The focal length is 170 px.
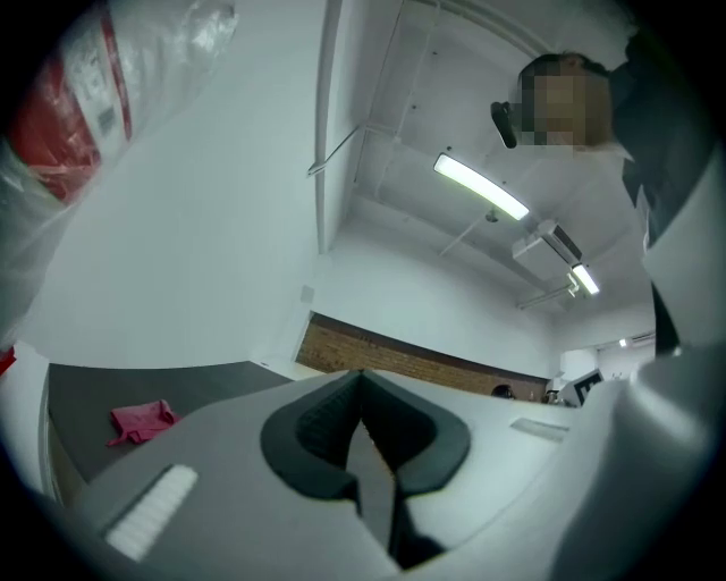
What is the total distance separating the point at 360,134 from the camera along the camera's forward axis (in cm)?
133.9

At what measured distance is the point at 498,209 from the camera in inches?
59.81

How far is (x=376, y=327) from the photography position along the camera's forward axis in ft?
6.614

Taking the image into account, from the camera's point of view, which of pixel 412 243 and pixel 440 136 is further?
pixel 412 243

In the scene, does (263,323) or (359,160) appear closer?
(263,323)

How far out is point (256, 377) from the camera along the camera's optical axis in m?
0.778

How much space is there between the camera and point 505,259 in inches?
90.93

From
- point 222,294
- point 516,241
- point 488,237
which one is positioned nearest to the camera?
point 222,294

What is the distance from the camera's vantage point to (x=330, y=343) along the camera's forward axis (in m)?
1.968

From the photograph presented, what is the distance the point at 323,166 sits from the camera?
3.219 feet

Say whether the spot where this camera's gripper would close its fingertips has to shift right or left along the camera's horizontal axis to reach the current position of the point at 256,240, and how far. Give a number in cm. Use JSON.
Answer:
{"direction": "left", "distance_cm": 49.0}

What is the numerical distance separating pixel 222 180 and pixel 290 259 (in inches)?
33.19

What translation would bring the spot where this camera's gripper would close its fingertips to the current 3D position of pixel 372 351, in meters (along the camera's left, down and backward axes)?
(-0.163, 0.720, -1.908)

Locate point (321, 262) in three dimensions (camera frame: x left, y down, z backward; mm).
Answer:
(451, -305, -2068)

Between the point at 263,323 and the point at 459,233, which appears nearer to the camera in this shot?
the point at 263,323

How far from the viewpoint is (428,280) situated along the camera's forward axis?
2340 mm

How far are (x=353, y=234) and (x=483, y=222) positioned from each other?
182.7 centimetres

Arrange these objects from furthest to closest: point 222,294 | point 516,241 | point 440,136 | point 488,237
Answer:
point 488,237
point 516,241
point 440,136
point 222,294

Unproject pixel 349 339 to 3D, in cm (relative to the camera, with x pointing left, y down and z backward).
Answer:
(10.3, 62.8, -201.9)

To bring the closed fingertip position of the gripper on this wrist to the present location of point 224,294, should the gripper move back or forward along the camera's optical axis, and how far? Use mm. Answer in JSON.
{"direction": "forward", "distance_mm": 516}

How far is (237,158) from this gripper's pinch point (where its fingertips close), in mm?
688

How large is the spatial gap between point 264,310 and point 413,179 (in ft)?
6.792

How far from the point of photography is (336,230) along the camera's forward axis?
2.189m

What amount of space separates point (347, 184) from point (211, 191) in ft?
5.448

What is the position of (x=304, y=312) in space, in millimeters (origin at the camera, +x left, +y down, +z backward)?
(601, 279, -1865)

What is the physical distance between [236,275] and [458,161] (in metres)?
1.829

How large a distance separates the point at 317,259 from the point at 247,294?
126.7cm
